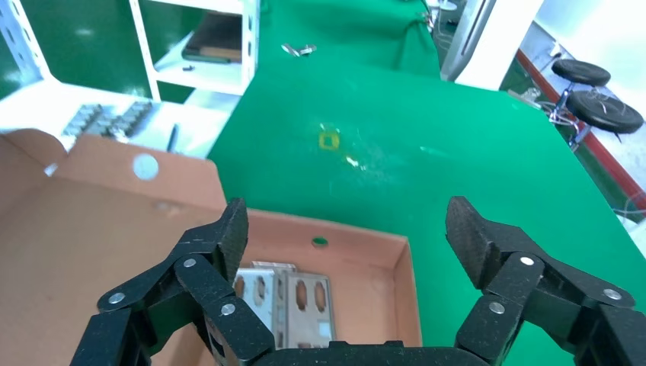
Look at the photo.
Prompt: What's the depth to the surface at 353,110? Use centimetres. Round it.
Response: 59

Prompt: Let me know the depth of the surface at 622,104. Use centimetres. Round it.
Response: 161

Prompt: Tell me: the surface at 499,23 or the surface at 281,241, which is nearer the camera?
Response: surface at 281,241

